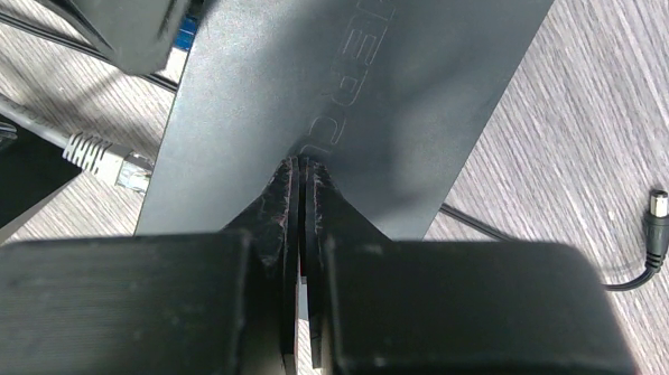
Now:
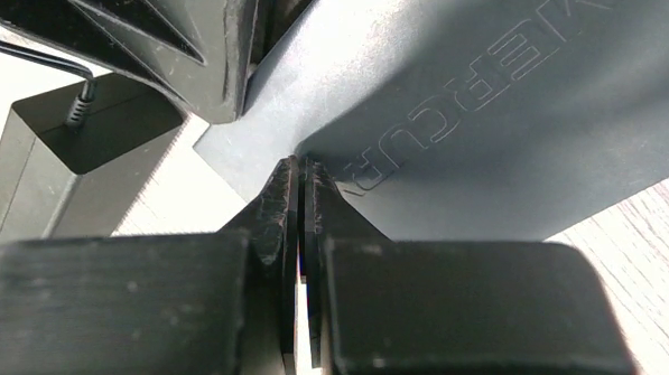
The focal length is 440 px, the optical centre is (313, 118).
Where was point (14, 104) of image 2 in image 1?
out of view
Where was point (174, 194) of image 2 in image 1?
hidden
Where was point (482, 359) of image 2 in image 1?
on the gripper
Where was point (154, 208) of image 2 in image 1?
hidden
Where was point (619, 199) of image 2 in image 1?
hidden
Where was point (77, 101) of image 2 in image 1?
out of view
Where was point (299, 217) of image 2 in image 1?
on the gripper
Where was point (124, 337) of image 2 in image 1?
on the gripper
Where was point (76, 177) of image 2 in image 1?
out of view
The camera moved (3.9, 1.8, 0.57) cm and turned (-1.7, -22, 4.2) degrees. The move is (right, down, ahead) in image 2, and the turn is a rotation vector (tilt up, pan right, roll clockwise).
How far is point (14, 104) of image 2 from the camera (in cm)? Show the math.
In image 1: out of view, so can't triangulate
Estimated depth ≈ 15.1 cm
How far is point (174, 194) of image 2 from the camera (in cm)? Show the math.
In image 1: hidden, so can't triangulate
Estimated depth ≈ 22.1 cm
